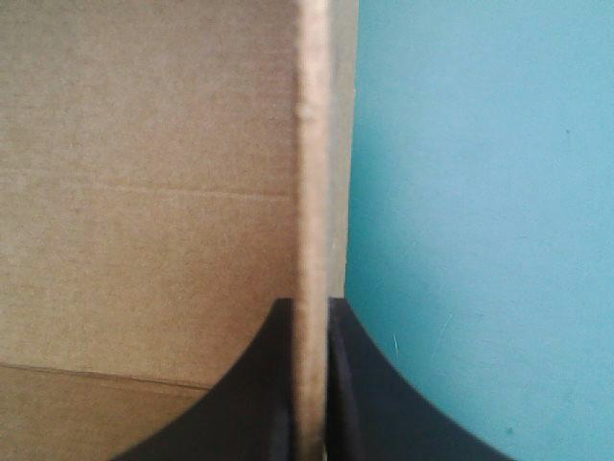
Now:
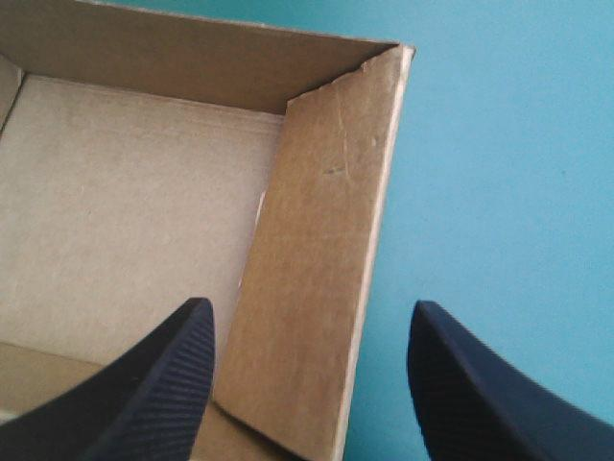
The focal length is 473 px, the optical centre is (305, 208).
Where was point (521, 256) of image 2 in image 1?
[518, 225]
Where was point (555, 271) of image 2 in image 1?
[555, 241]
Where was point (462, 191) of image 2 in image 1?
[459, 153]
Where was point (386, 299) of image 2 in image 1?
[371, 267]
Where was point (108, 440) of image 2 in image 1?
on the gripper
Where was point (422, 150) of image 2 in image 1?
[418, 107]
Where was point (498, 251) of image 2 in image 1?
[493, 218]
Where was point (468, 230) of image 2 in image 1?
[462, 195]
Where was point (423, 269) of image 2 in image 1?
[412, 237]
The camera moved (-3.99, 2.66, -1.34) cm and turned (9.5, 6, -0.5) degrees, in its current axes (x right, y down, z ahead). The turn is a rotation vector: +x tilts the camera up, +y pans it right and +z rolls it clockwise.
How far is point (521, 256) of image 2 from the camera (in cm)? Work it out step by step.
Match in image 1: (518, 225)
Lens distortion: small
Without the rotation = (518, 225) rotated by (-9.5, -6, 0.5) degrees = (464, 304)
Parallax in x = 464 - 521 = -57 px
Pixels from centre = 464 - 305 = 159 px
Depth = (focal length · move right - pixels from centre · move ahead) / parallax = (473 · (-3.99) - 159 · (-1.34)) / (-57) = (-1887.27 - (-213.06)) / (-57) = -1674.21 / (-57) = 29.4 cm
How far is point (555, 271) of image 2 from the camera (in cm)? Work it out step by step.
Match in image 1: (555, 241)
Lens distortion: small
Without the rotation = (555, 241) rotated by (-9.5, -6, 0.5) degrees = (499, 320)
Parallax in x = 499 - 555 = -56 px
Pixels from centre = 499 - 305 = 194 px
Depth = (focal length · move right - pixels from centre · move ahead) / parallax = (473 · (-3.99) - 194 · (-1.34)) / (-56) = (-1887.27 - (-259.96)) / (-56) = -1627.31 / (-56) = 29.1 cm
